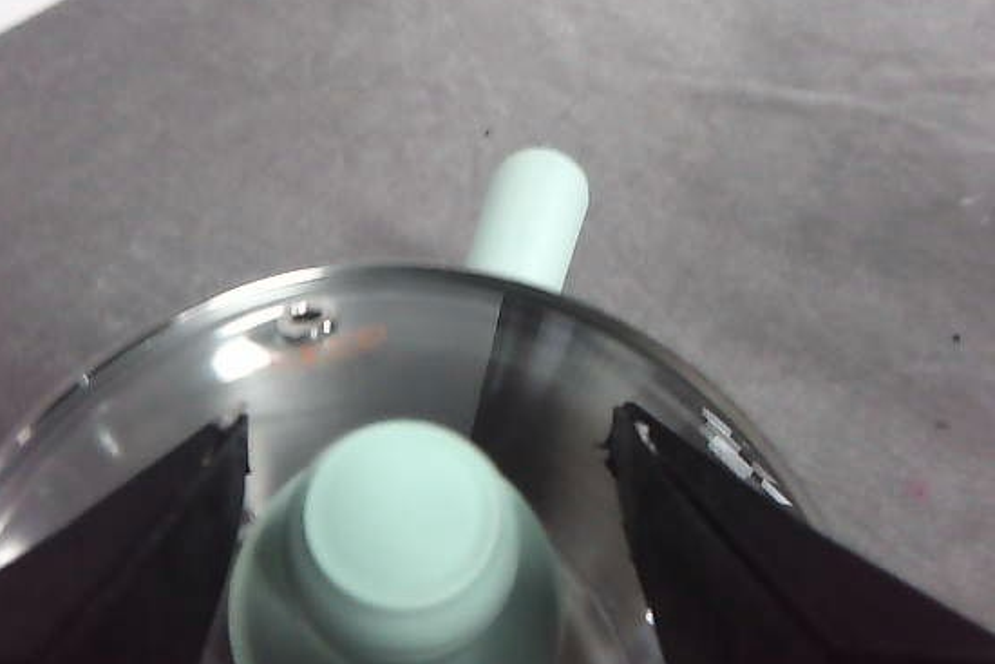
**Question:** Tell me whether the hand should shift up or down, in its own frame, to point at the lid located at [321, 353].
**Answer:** down

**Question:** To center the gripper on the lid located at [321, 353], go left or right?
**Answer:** left

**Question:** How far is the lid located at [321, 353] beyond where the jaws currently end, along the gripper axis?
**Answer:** 7 centimetres

